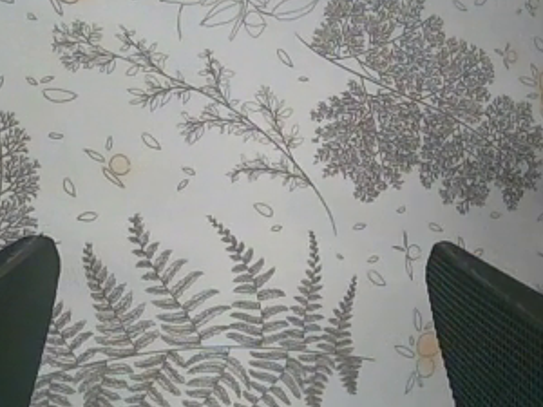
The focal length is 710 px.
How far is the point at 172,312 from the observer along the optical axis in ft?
0.862

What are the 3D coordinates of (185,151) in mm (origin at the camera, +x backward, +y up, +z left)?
(-260, 19, 32)

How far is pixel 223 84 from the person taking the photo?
26.4cm

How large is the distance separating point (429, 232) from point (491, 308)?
197 mm

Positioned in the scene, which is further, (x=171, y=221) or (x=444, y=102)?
(x=444, y=102)

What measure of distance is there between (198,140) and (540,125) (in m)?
0.166

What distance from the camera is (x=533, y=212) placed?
0.331 m

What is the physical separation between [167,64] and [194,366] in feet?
0.369

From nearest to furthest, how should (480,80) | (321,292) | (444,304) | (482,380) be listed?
(482,380) < (444,304) < (321,292) < (480,80)

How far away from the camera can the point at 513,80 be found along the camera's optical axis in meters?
0.321

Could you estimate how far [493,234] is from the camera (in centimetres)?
32.3

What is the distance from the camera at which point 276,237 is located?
27.8 cm

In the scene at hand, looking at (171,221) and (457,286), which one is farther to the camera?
(171,221)

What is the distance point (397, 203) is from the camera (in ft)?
0.984

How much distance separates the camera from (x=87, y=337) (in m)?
0.250

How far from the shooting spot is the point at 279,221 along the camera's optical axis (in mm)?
278

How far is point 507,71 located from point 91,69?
185 millimetres

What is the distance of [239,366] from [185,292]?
0.123 ft

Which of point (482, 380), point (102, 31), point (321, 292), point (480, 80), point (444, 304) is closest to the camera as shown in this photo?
point (482, 380)

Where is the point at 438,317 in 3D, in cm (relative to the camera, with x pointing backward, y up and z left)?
(-14.7, -2.3, -3.4)

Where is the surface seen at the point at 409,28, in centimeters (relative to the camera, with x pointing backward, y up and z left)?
(-29.7, 7.4, -5.8)

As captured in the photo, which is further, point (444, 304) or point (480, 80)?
point (480, 80)

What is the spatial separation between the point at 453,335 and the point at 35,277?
0.264 ft
